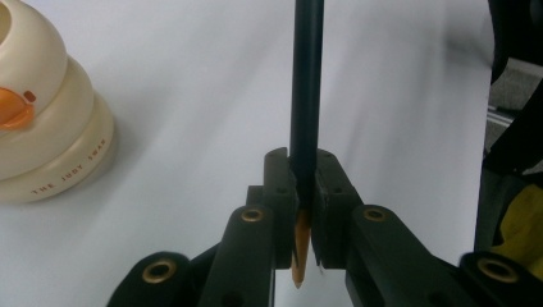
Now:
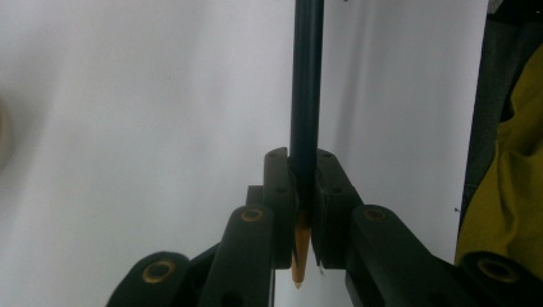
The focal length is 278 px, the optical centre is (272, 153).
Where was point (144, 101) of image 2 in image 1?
[232, 153]
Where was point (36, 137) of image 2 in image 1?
[141, 157]
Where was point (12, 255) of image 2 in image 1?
[89, 245]
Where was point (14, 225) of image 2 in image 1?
[100, 221]
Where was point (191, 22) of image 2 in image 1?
[279, 109]
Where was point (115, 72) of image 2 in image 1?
[216, 127]
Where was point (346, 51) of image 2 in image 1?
[388, 156]
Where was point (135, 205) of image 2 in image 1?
[205, 229]
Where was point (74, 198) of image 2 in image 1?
[156, 212]
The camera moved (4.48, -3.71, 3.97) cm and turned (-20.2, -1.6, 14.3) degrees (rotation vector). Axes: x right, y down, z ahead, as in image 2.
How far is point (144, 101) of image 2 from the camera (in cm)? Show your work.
Same point in image 1: (232, 153)
Lens distortion: small
With the camera's turn undone = (232, 153) rotated by (20.2, 1.6, -14.3) degrees = (226, 62)
Shift in x = 226 - 144 = 82 px
Pixels from centre = 226 - 272 = -46 px
Depth = (focal length * move right - pixels from centre * move ahead) / shift = (278 * 4.48 - (-46) * 3.97) / 82 = (1245.44 - (-182.62)) / 82 = 1428.06 / 82 = 17.4 cm
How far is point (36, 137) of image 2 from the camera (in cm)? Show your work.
Same point in image 1: (141, 157)
Lens distortion: small
With the camera's turn undone = (141, 157) rotated by (20.2, 1.6, -14.3) degrees = (138, 90)
Shift in x = 138 - 36 = 102 px
Pixels from centre = 138 - 272 = -134 px
Depth = (focal length * move right - pixels from centre * move ahead) / shift = (278 * 4.48 - (-134) * 3.97) / 102 = (1245.44 - (-531.98)) / 102 = 1777.42 / 102 = 17.4 cm
